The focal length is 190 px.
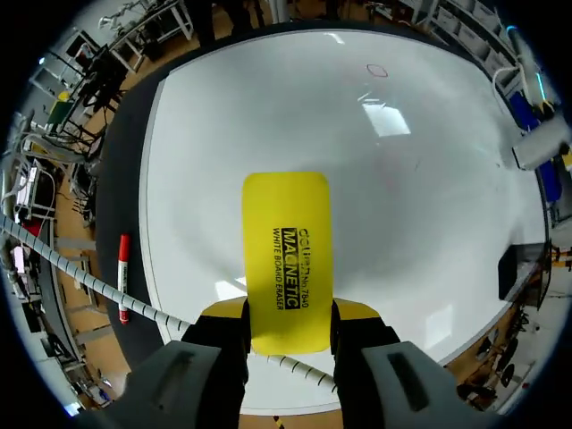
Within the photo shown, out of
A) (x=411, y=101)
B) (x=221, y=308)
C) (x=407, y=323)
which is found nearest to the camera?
(x=221, y=308)

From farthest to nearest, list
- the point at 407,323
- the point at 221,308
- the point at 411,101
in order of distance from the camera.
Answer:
1. the point at 411,101
2. the point at 407,323
3. the point at 221,308

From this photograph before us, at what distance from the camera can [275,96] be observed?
197mm

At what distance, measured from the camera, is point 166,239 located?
18.3 cm

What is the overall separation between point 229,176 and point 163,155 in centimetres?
11.4

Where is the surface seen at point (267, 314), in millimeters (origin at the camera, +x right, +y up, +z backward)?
(-12, -49, -88)

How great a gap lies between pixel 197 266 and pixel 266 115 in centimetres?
18.4

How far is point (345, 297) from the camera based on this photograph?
16.2 cm

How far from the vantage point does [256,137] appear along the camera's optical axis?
0.190 m

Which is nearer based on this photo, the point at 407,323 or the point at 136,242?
the point at 407,323

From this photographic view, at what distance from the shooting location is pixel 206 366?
0.041 meters

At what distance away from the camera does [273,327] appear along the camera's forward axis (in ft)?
0.286

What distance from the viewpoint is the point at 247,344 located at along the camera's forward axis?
0.240 feet

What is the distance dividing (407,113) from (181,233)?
1.025 ft

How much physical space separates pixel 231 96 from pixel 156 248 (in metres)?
0.216

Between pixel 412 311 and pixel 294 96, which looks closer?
pixel 412 311

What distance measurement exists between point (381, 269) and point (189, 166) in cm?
23.6

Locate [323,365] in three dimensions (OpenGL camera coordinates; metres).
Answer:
(0.034, -0.155, -0.153)

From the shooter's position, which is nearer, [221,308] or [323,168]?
[221,308]

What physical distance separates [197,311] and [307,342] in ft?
0.467

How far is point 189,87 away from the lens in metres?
0.216

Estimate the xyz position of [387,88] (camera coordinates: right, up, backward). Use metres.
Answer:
(0.133, 0.179, -0.188)

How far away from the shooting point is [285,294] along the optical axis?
89 mm
